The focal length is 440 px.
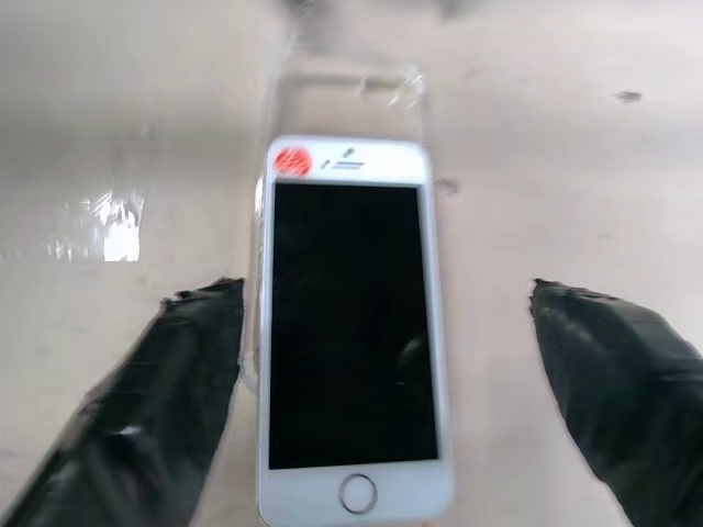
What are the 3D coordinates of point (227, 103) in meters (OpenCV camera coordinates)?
(-0.042, -0.056, 0.152)

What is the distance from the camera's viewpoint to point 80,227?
137mm

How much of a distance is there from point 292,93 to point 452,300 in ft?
0.304

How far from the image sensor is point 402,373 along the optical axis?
130 millimetres

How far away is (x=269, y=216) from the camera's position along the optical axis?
0.447ft

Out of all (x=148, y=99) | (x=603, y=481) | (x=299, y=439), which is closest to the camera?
(x=603, y=481)

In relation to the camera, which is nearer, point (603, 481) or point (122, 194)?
point (603, 481)

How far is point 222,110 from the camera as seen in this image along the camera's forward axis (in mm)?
151

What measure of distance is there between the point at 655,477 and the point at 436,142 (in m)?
0.123

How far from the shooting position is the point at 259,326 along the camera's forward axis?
13.1cm

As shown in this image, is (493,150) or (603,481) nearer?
(603,481)

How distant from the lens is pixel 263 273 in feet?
0.434

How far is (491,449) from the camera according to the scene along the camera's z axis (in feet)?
0.418

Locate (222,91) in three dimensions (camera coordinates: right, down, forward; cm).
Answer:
(-4.4, -6.1, 15.3)

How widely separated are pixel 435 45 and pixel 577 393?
0.141 m

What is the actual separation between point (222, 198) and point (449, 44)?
0.107 metres

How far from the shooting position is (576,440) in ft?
0.256

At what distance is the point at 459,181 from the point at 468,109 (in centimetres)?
3.0

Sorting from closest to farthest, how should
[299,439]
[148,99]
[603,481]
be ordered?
[603,481]
[299,439]
[148,99]

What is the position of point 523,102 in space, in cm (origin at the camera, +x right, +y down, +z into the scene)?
(6.9, -6.3, 16.8)

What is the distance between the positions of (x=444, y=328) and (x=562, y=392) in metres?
0.060

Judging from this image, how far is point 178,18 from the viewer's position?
156mm
